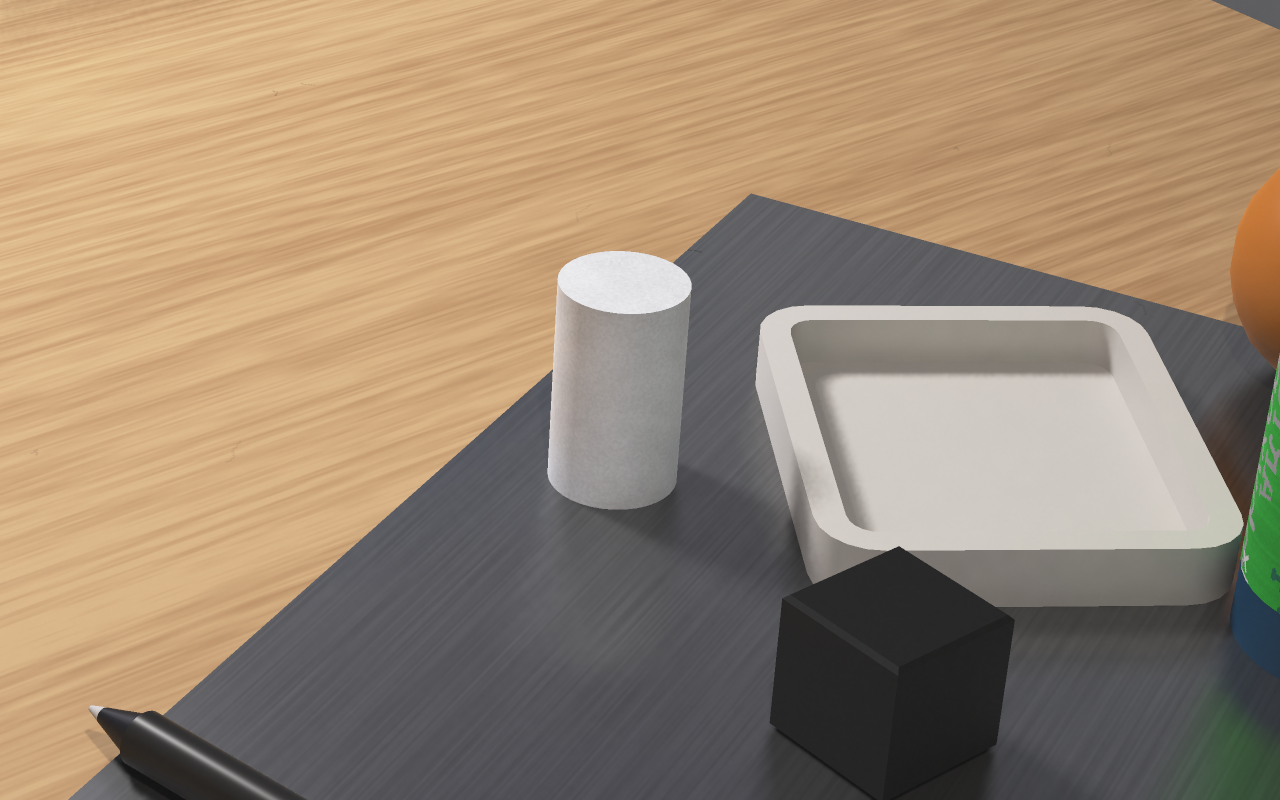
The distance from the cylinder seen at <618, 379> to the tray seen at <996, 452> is 0.099 m.
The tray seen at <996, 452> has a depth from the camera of 0.698 m.
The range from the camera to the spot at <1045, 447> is 0.701 m.
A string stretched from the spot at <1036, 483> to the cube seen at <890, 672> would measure 0.130 m.
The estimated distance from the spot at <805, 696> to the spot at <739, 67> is 0.344 m.
